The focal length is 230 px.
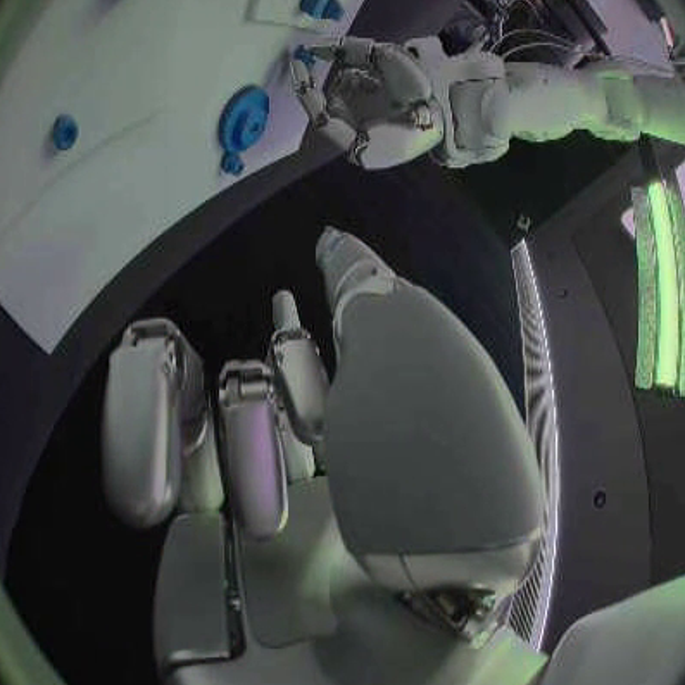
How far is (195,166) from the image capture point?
0.567ft

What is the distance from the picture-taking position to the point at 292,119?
0.841 feet

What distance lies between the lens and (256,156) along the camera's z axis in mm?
250

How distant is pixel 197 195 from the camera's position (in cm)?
20.2

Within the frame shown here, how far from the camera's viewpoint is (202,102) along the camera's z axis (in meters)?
0.13

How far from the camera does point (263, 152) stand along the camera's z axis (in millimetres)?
257

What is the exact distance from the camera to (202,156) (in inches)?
6.78

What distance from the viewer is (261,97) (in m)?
0.17
